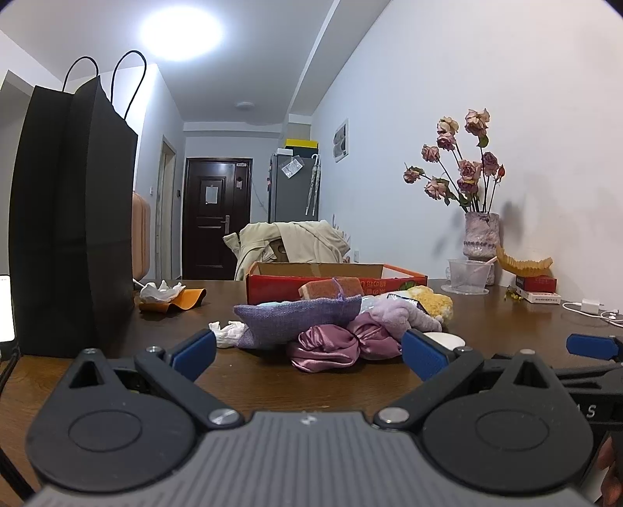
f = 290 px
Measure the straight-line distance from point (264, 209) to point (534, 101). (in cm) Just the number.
458.3
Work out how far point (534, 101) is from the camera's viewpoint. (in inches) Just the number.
24.4
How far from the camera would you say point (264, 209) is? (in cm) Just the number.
493.0
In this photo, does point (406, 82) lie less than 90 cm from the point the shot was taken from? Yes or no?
no
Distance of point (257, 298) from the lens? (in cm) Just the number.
47.9
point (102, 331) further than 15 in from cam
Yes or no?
no
